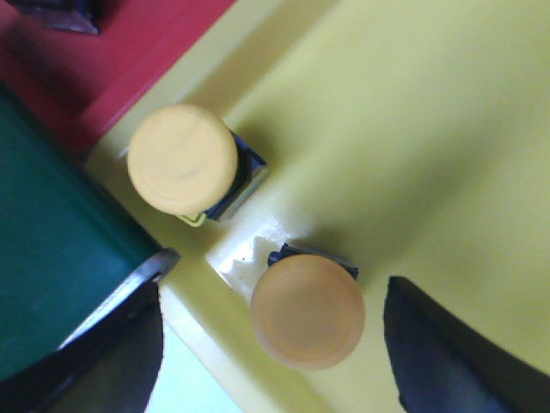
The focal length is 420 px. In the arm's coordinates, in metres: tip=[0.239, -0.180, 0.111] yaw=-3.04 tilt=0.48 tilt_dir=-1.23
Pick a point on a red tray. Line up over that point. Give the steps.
Red tray: at (79, 81)
Where the gripper would land: (292, 299)
Offset right in the image ≈ -0.118 m
Offset up in the image ≈ 0.108 m
Image right, in the arm's axes = (cos(yaw), sin(yaw)) = (cos(-3.04), sin(-3.04)) = (-0.995, -0.101)
Image up, in the arm's axes = (-sin(yaw), cos(yaw)) = (0.101, -0.995)
Move = offset right * image right + offset up * image up = -0.118 * (-0.995, -0.101) + 0.108 * (0.101, -0.995) = (0.128, -0.096) m
Goal = tip + move = (0.239, -0.180) + (0.128, -0.096) = (0.367, -0.276) m
Distance to move = sqrt(0.128^2 + (-0.096)^2) = 0.160 m
Lined up before the move (within 0.02 m)? 0.160 >= 0.02, so no
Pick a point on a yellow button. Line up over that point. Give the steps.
Yellow button: at (182, 152)
Where the gripper would land: (292, 299)
Offset right in the image ≈ -0.036 m
Offset up in the image ≈ 0.051 m
Image right, in the arm's axes = (cos(yaw), sin(yaw)) = (cos(-3.04), sin(-3.04)) = (-0.995, -0.101)
Image up, in the arm's axes = (-sin(yaw), cos(yaw)) = (0.101, -0.995)
Move = offset right * image right + offset up * image up = -0.036 * (-0.995, -0.101) + 0.051 * (0.101, -0.995) = (0.041, -0.047) m
Goal = tip + move = (0.239, -0.180) + (0.041, -0.047) = (0.280, -0.227) m
Distance to move = sqrt(0.041^2 + (-0.047)^2) = 0.062 m
Lined up before the move (within 0.02 m)? 0.062 >= 0.02, so no
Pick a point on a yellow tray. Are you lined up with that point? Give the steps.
Yellow tray: at (396, 118)
Where the gripper would land: (292, 299)
Offset right in the image ≈ 0.048 m
Offset up in the image ≈ 0.081 m
Image right, in the arm's axes = (cos(yaw), sin(yaw)) = (cos(-3.04), sin(-3.04)) = (-0.995, -0.101)
Image up, in the arm's axes = (-sin(yaw), cos(yaw)) = (0.101, -0.995)
Move = offset right * image right + offset up * image up = 0.048 * (-0.995, -0.101) + 0.081 * (0.101, -0.995) = (-0.040, -0.085) m
Goal = tip + move = (0.239, -0.180) + (-0.040, -0.085) = (0.199, -0.265) m
Distance to move = sqrt((-0.040)^2 + (-0.085)^2) = 0.094 m
Lined up (within 0.02 m)? 0.094 >= 0.02, so no
